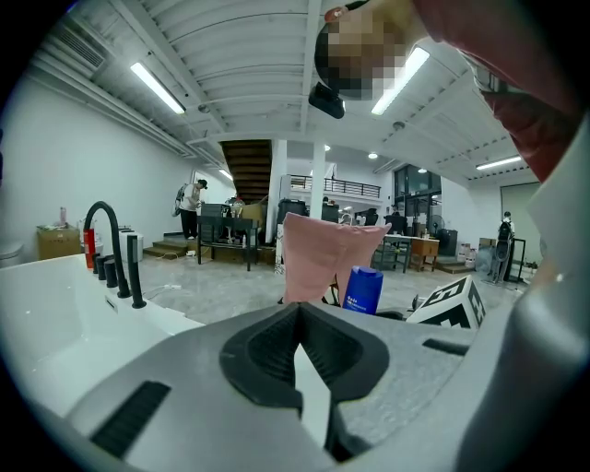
### Of the bottle seen at [362, 289] and the surface at [264, 235], which sits deeper in the scene?
The surface at [264, 235]

### I need to know which of the surface at [288, 277] and the surface at [170, 279] is farther from the camera.
The surface at [170, 279]

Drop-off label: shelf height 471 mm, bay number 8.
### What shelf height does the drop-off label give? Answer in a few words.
471 mm

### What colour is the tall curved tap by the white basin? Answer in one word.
Black

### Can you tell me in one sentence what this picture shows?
A fisheye view from a gripper shows a large white workshop with a white basin, desks, a staircase and several people, one of them leaning in close at the top.

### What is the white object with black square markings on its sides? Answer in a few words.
A cube with black-and-white markers

### How far into the scene is the surface at [240, 207], counting from the camera? Roughly is fine.
2.5m

